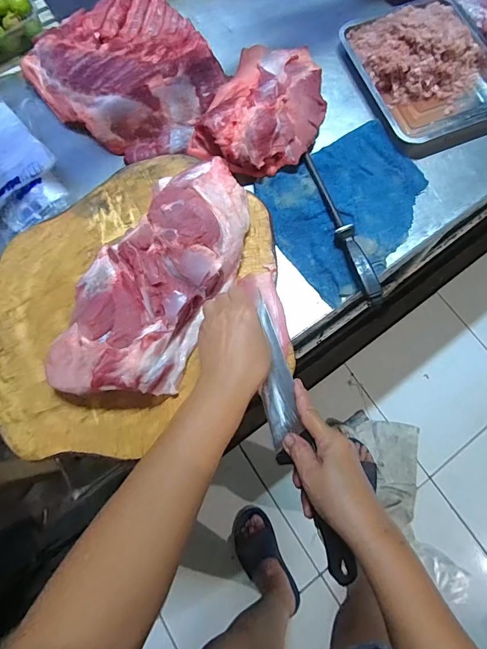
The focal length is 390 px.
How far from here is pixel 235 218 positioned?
51.3cm

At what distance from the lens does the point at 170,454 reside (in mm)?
369

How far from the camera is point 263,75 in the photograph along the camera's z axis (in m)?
0.641

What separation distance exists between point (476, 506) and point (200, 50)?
4.431 ft

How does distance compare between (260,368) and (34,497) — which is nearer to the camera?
(260,368)

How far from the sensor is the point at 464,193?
620 mm

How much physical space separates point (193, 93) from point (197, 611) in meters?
1.222

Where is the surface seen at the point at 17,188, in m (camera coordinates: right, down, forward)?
(-0.368, -0.229, 0.655)

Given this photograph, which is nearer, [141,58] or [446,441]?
[141,58]

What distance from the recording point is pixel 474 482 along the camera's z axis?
1156 mm

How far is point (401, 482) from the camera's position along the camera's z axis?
1.155 meters

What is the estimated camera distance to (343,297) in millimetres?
611

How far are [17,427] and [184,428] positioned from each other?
0.839 feet

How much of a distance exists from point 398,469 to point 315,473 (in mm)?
883

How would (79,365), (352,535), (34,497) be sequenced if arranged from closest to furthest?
1. (352,535)
2. (79,365)
3. (34,497)

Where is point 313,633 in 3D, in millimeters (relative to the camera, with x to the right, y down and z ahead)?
(179, 726, 1063)

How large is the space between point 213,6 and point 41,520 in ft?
4.719

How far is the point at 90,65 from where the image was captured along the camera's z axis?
26.80 inches

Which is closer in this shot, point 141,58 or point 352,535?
point 352,535

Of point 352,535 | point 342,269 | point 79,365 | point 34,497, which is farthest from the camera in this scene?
point 34,497

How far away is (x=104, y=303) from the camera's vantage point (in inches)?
18.96

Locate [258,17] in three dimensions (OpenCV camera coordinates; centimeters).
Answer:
(2.9, -64.6, 73.0)

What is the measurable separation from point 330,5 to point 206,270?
2.194 feet
